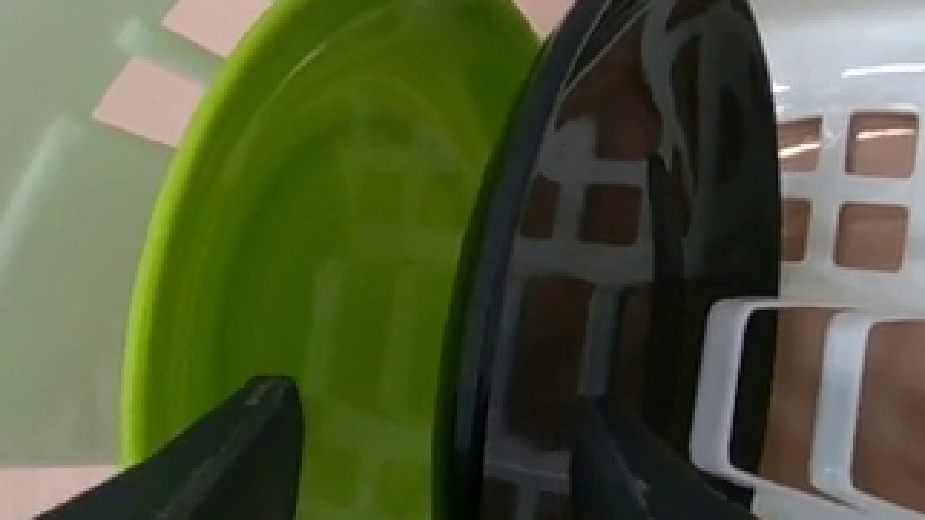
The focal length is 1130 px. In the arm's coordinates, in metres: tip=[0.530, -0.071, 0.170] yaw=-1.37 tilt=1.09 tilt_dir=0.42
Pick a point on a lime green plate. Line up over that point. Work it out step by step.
Lime green plate: at (331, 165)
Going straight down, the gripper lands at: (680, 439)
Offset right in the image: about -0.035 m
Offset up in the image: about 0.046 m
Image right, in the arm's axes = (cos(yaw), sin(yaw)) = (cos(-1.37), sin(-1.37)) = (0.199, -0.980)
Image up, in the arm's axes = (-sin(yaw), cos(yaw)) = (0.980, 0.199)
Move = offset right * image right + offset up * image up = -0.035 * (0.199, -0.980) + 0.046 * (0.980, 0.199) = (0.038, 0.043) m
Target = tip + move = (0.530, -0.071) + (0.038, 0.043) = (0.568, -0.028) m
Length of the move = sqrt(0.038^2 + 0.043^2) = 0.057 m
Lined up before moving (within 0.02 m)? 0.057 >= 0.02, so no
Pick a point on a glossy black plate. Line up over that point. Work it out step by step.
Glossy black plate: at (630, 208)
Going straight down, the gripper lands at: (680, 439)
Offset right in the image: about 0.015 m (measured in the arm's xy plane; from this camera angle, the point appears left of the landing spot)
Offset up in the image: about 0.036 m
Image right, in the arm's axes = (cos(yaw), sin(yaw)) = (cos(-1.37), sin(-1.37)) = (0.199, -0.980)
Image up, in the arm's axes = (-sin(yaw), cos(yaw)) = (0.980, 0.199)
Move = offset right * image right + offset up * image up = 0.015 * (0.199, -0.980) + 0.036 * (0.980, 0.199) = (0.038, -0.008) m
Target = tip + move = (0.530, -0.071) + (0.038, -0.008) = (0.568, -0.079) m
Length of the move = sqrt(0.038^2 + (-0.008)^2) = 0.039 m
Lined up before moving (within 0.02 m)? 0.039 >= 0.02, so no
